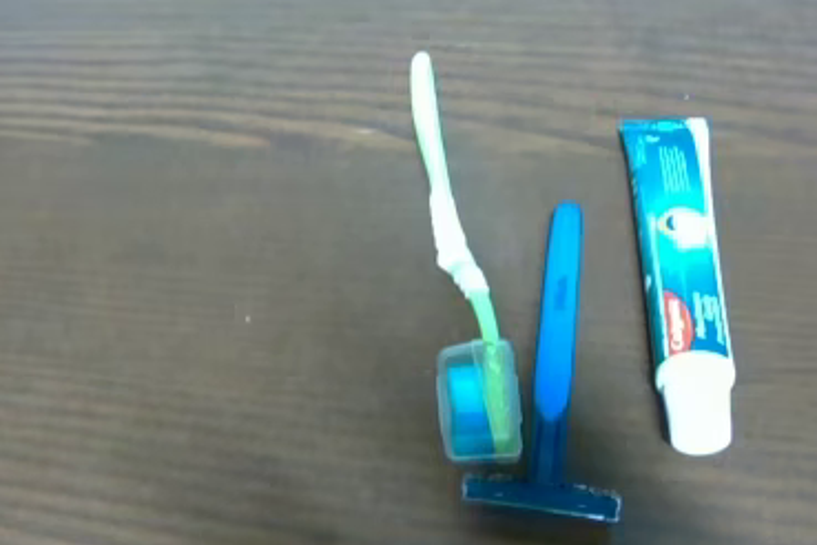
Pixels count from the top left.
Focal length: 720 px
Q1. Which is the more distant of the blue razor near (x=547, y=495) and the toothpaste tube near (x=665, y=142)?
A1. The toothpaste tube.

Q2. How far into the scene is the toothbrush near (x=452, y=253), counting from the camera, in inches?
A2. 9.8 in.

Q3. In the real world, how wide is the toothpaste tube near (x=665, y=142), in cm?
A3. 2.2 cm.

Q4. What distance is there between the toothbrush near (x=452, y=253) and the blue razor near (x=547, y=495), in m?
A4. 0.094 m.

